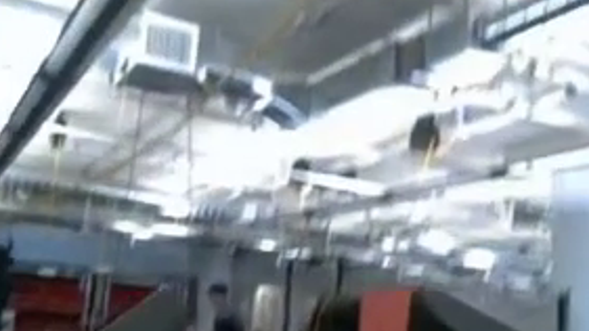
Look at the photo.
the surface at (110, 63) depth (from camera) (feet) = 12
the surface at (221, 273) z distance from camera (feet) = 17
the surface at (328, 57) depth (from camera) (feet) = 13
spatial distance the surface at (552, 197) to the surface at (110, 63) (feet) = 9
